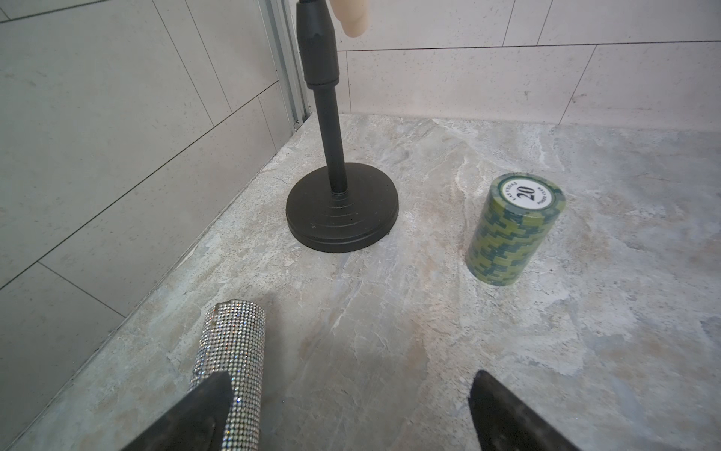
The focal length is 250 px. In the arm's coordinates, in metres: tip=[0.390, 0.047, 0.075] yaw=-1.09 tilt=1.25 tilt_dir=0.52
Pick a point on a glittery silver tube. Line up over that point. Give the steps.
Glittery silver tube: at (234, 329)
Where the gripper would land: (362, 419)
Offset right in the image ~ -0.074 m
Offset up in the image ~ 0.037 m
Image right, in the arm's axes = (cos(yaw), sin(yaw)) = (cos(-1.09), sin(-1.09)) = (0.462, -0.887)
Image up, in the arm's axes = (-sin(yaw), cos(yaw)) = (0.887, 0.462)
Move = offset right * image right + offset up * image up = -0.074 * (0.462, -0.887) + 0.037 * (0.887, 0.462) = (-0.001, 0.083) m
Target = tip + move = (0.390, 0.047) + (-0.001, 0.083) = (0.389, 0.130) m
Distance to move = sqrt((-0.001)**2 + 0.083**2) = 0.083 m
Already lined up (within 0.02 m)? 0.083 >= 0.02, so no
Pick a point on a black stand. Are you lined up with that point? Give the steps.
Black stand: at (341, 207)
Where the gripper would land: (362, 419)
Offset right in the image ~ -0.014 m
Offset up in the image ~ 0.153 m
Image right, in the arm's axes = (cos(yaw), sin(yaw)) = (cos(-1.09), sin(-1.09)) = (0.462, -0.887)
Image up, in the arm's axes = (-sin(yaw), cos(yaw)) = (0.887, 0.462)
Move = offset right * image right + offset up * image up = -0.014 * (0.462, -0.887) + 0.153 * (0.887, 0.462) = (0.129, 0.083) m
Target = tip + move = (0.390, 0.047) + (0.129, 0.083) = (0.519, 0.130) m
Distance to move = sqrt(0.129**2 + 0.083**2) = 0.153 m
Lined up (within 0.02 m)? 0.153 >= 0.02, so no
